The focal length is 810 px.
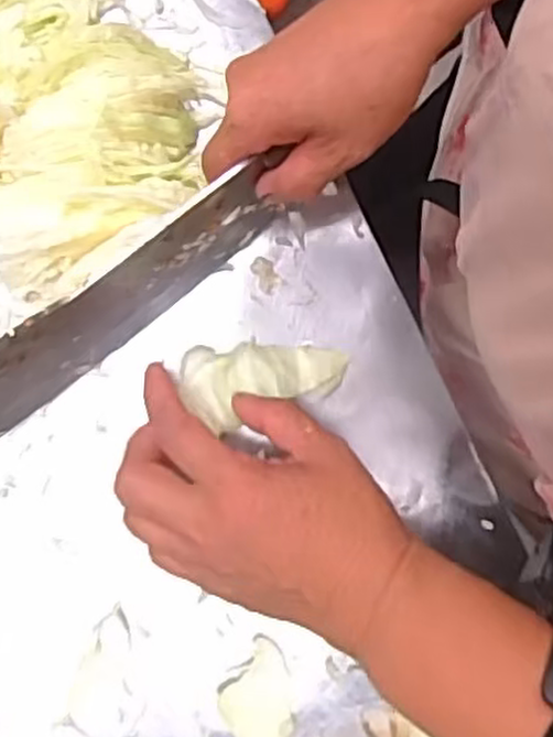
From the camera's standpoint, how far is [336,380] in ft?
1.447

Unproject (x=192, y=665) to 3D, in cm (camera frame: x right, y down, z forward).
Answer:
(-4.3, 14.1, 44.3)

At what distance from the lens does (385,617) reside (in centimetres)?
35.6

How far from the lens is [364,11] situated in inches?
12.14

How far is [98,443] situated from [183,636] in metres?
0.103

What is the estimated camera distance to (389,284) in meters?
0.456

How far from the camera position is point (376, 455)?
44.8 cm

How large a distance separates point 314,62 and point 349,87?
0.71 inches

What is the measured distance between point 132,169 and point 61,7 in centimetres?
10.1

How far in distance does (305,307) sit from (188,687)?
0.195 meters

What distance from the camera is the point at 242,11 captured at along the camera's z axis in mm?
449

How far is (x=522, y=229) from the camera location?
0.286 metres

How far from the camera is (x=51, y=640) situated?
44.3 cm

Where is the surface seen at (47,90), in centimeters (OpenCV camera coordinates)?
(-11.9, -14.3, 39.2)

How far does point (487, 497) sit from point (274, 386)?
12.8cm

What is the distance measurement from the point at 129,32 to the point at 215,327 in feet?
0.563

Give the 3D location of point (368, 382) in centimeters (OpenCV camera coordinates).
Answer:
(4.8, 0.4, 44.9)

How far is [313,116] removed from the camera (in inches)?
12.77

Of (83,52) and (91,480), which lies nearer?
(83,52)
